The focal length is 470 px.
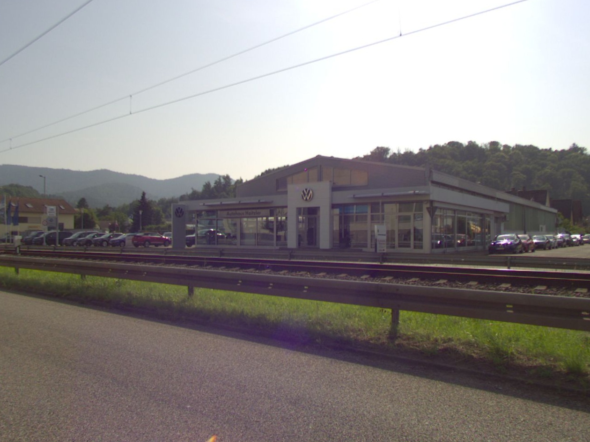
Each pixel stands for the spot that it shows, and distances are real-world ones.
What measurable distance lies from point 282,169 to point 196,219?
33.4ft

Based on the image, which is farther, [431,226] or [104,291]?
[431,226]

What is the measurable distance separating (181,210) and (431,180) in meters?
21.0

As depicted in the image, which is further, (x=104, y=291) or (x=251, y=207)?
(x=251, y=207)

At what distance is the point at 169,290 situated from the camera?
9.19 metres

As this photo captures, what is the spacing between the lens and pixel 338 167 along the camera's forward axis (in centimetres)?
3283

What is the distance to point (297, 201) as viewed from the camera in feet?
109

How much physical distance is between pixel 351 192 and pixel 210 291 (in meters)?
22.8

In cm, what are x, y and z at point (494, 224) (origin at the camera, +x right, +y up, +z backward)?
(1776, -30, -4231)

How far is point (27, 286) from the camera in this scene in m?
11.2

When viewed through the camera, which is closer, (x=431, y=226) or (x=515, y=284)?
(x=515, y=284)

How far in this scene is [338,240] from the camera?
3203 centimetres

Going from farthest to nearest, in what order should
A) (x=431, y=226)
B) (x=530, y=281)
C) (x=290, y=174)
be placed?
(x=290, y=174)
(x=431, y=226)
(x=530, y=281)

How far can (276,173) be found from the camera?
118ft

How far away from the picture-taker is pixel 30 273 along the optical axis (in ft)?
46.9

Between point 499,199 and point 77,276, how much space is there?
40849 millimetres

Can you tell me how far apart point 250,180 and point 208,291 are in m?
28.8

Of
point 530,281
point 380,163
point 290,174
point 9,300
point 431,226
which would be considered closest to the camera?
point 530,281

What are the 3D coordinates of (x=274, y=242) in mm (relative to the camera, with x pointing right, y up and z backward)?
(-1603, -1615, -35984)

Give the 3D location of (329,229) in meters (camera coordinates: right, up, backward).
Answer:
(2.32, -0.54, -31.67)

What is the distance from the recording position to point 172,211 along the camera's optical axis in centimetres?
3906

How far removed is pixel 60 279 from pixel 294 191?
22.9 meters

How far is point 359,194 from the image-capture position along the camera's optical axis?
3066 cm
